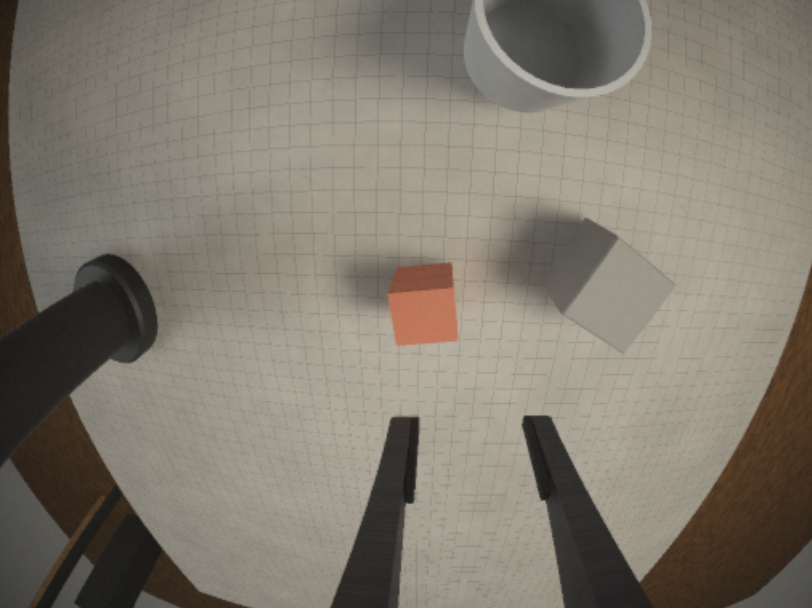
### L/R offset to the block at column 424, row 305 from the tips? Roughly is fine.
0.02 m left.

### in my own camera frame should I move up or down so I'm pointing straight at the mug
Up.

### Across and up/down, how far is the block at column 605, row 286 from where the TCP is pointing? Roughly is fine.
0.07 m right, 0.02 m up.

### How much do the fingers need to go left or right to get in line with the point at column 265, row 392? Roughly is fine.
0.14 m left.

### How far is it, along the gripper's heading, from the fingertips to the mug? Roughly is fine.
0.12 m.

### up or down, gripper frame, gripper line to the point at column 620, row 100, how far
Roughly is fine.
0.12 m up.

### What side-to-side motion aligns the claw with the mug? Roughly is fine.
0.05 m right.

